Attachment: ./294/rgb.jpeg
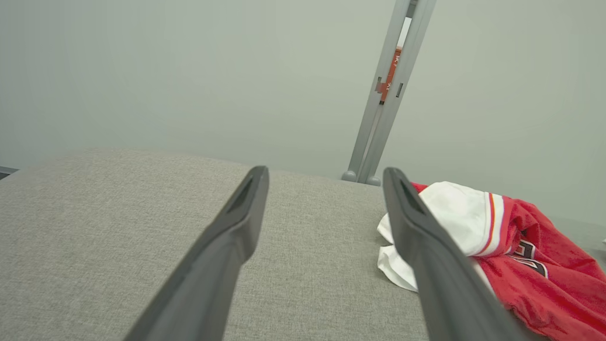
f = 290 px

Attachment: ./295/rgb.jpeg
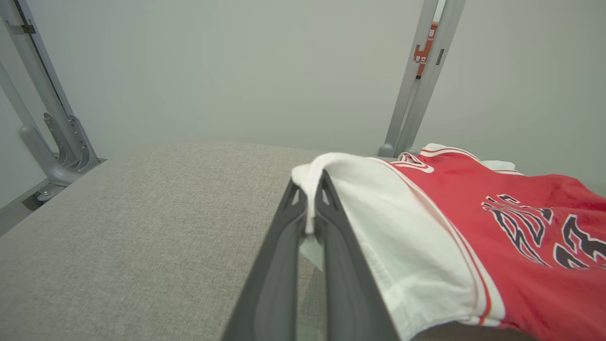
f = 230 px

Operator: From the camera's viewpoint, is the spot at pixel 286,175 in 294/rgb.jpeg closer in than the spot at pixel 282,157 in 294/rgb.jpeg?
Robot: Yes.
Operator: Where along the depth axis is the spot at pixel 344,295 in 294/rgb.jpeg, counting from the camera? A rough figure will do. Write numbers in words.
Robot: Twenty-six centimetres.
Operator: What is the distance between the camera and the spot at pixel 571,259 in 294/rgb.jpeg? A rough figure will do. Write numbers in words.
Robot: Thirty centimetres.
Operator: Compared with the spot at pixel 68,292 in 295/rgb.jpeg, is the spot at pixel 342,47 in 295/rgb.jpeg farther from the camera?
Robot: Yes.
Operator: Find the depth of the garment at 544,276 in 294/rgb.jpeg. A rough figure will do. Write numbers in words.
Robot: Twenty-seven centimetres.
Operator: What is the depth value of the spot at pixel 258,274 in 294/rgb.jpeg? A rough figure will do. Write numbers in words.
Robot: Twenty-seven centimetres.
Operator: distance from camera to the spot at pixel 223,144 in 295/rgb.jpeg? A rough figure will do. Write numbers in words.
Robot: Thirty-eight centimetres.
